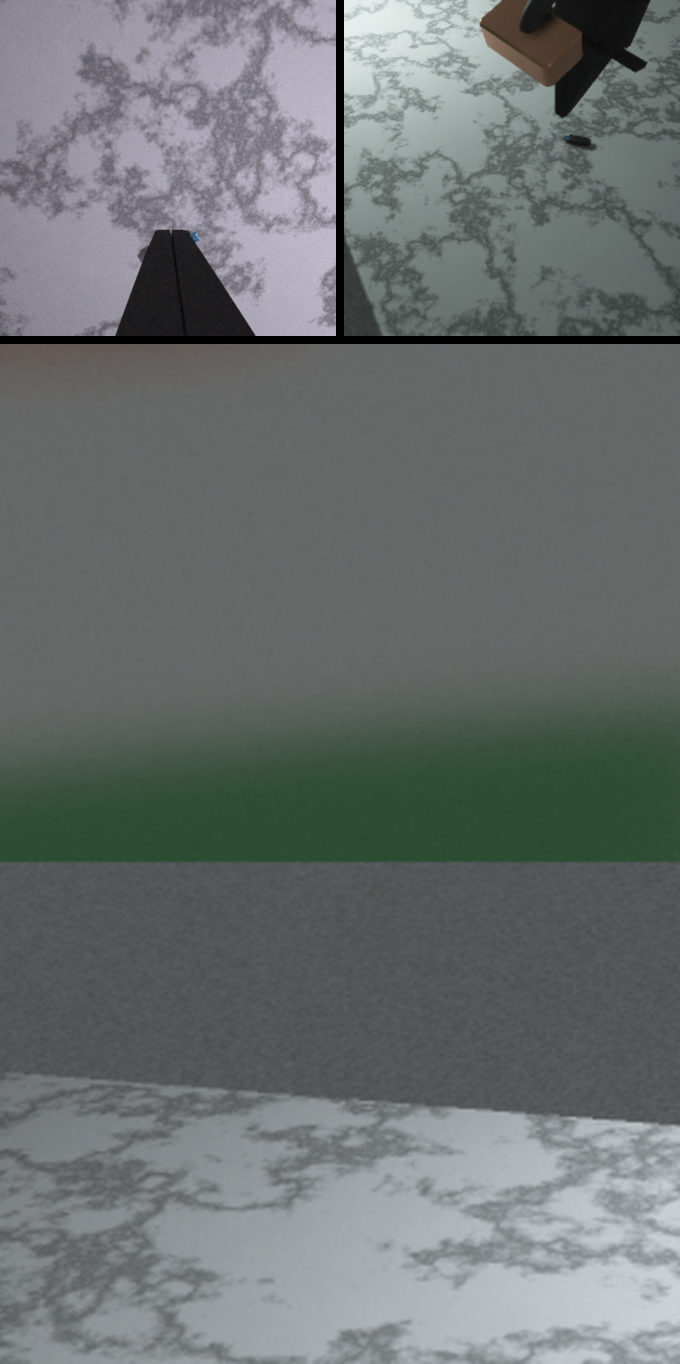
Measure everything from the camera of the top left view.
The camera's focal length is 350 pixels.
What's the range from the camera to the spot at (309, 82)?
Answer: 23 cm
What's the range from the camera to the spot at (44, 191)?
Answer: 22 cm
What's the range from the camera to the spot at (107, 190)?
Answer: 23 cm
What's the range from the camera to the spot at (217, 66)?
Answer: 21 cm
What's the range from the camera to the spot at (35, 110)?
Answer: 20 cm
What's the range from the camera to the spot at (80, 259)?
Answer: 24 cm
